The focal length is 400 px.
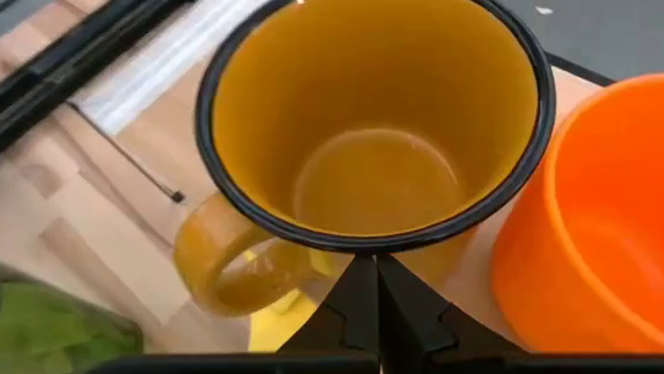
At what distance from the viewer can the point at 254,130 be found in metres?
0.15

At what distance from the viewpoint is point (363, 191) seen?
174 mm

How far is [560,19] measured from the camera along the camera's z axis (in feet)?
5.13

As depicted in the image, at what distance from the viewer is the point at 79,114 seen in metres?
0.48

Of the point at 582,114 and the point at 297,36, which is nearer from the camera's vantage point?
the point at 582,114

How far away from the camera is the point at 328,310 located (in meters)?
0.07

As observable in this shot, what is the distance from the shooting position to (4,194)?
1.438 ft

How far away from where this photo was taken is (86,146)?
0.46 m

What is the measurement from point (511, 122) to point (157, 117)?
0.22 metres

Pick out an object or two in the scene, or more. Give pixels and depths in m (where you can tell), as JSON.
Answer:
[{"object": "orange mug", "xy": [602, 223]}, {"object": "amber mug", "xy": [370, 113], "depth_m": 0.181}]

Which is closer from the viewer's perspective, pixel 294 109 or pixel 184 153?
pixel 294 109

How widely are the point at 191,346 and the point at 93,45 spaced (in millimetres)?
405

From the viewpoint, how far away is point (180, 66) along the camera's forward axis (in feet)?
0.92

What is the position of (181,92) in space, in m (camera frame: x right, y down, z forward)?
(-0.099, -0.062, 0.268)

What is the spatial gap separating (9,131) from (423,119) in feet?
1.65

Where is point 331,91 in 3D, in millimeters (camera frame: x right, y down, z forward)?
(0, -41, 173)

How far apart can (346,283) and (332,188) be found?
0.10 metres

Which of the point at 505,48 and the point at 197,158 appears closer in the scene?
the point at 505,48
